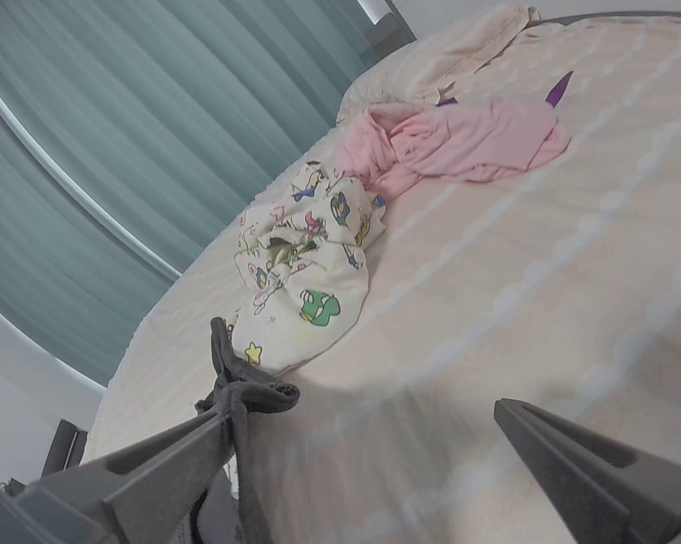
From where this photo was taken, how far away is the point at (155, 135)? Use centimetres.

120.0 centimetres

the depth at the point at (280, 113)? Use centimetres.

129.4 centimetres

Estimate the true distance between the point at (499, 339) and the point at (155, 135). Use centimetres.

168.1 centimetres

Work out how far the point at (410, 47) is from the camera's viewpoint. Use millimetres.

795 millimetres

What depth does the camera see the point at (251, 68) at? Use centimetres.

114.7 centimetres

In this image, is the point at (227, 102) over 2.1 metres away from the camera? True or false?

false

